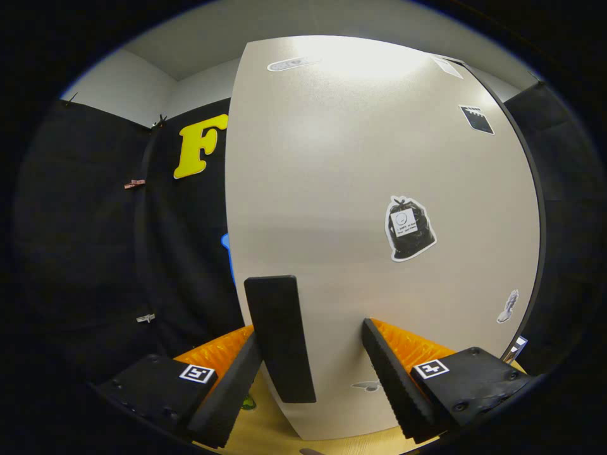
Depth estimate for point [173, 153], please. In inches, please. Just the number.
28.8
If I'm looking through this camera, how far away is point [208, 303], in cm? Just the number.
67.5
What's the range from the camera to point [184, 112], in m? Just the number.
0.760
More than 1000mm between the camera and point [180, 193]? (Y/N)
N
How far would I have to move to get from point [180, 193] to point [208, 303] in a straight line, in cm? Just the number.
49.5
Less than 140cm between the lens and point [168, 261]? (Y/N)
Y
